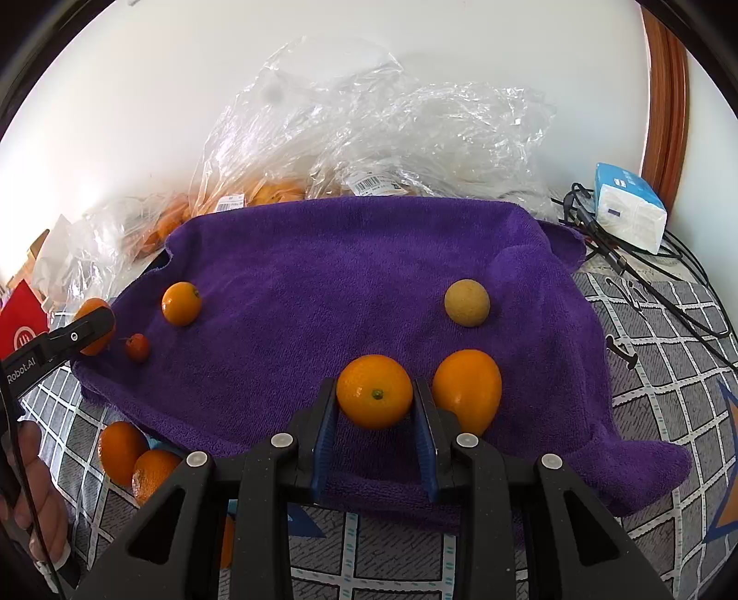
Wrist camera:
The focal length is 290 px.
Camera-to-smooth orange near <375, 391> range?
9.9 centimeters
Is the breadth of the yellowish round fruit near <466, 303> smaller than 4 centimeters?
Yes
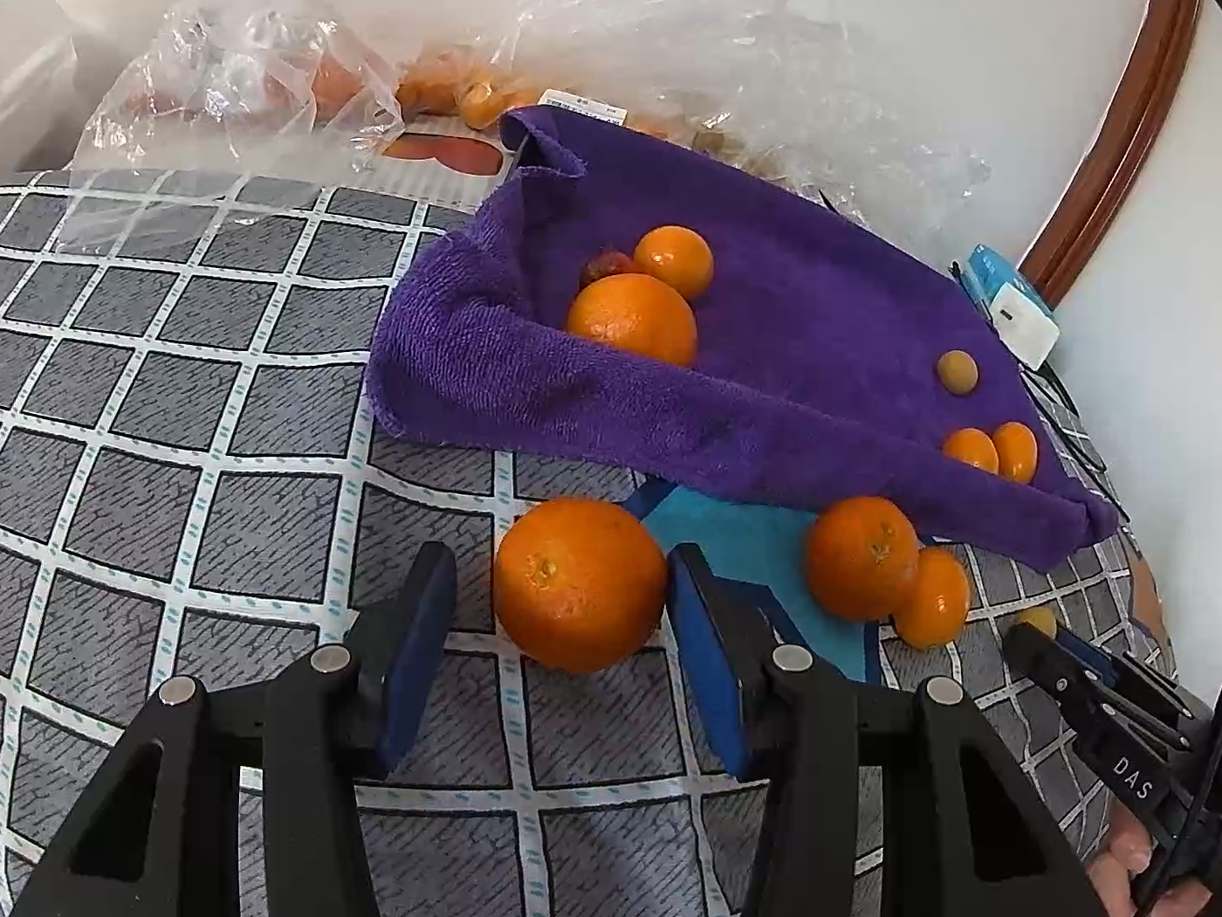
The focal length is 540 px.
Camera-to-big orange near <580, 582> range?
10.3 centimeters
Is the breadth of the big orange near <580, 582> smaller than 2 centimeters?
No
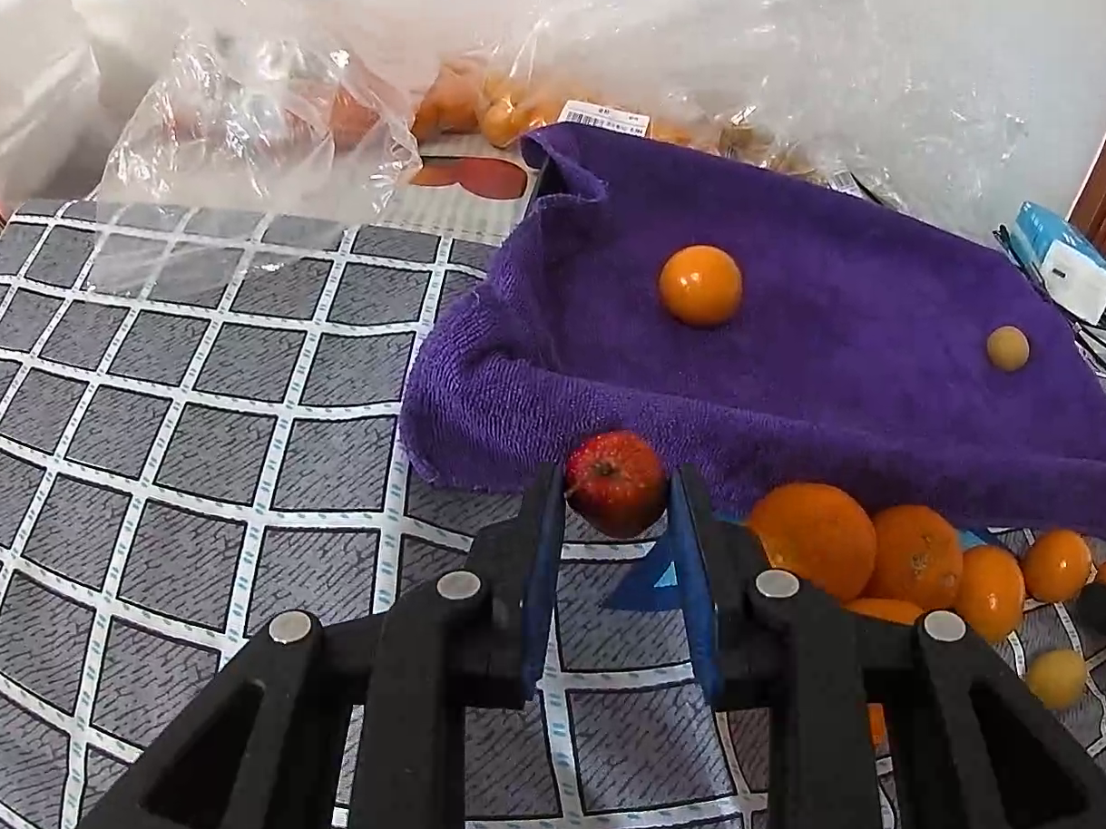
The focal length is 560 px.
Camera-to-small red apple near <617, 483> range?
11.1 centimeters
Is the breadth of the small red apple near <617, 483> smaller than 5 centimeters?
Yes
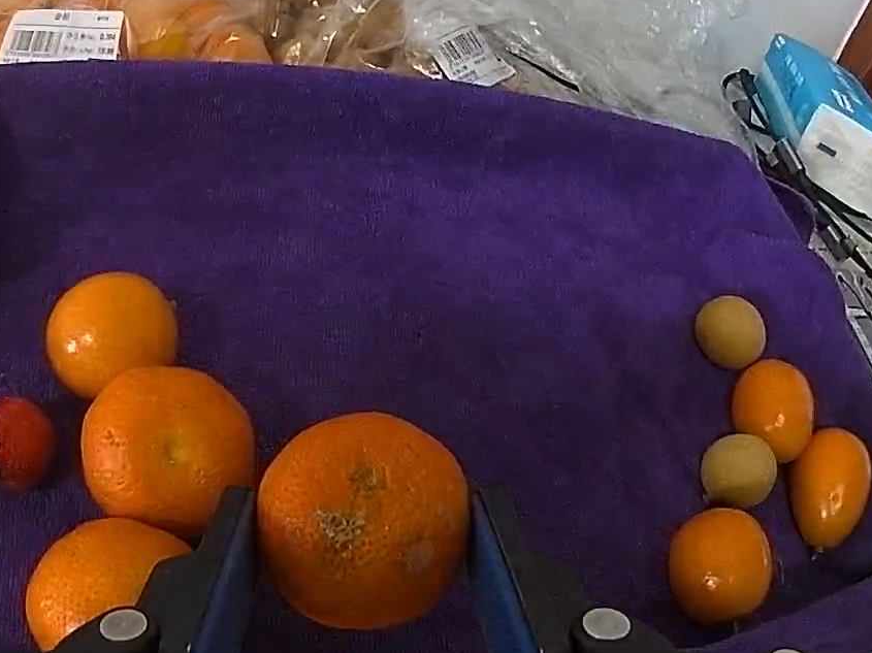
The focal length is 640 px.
Camera-to-purple towel near <374, 246> range?
21.0 centimeters
